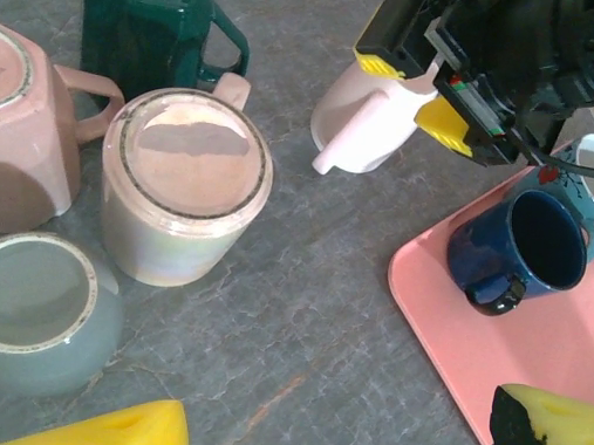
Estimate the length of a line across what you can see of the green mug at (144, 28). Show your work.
Actual span ~ 10.0 cm
Edges: (82, 28), (237, 28)
Apparent span = 237 - 82 = 155 px
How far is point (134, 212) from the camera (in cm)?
21.4
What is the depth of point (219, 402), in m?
0.31
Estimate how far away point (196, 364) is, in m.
0.31
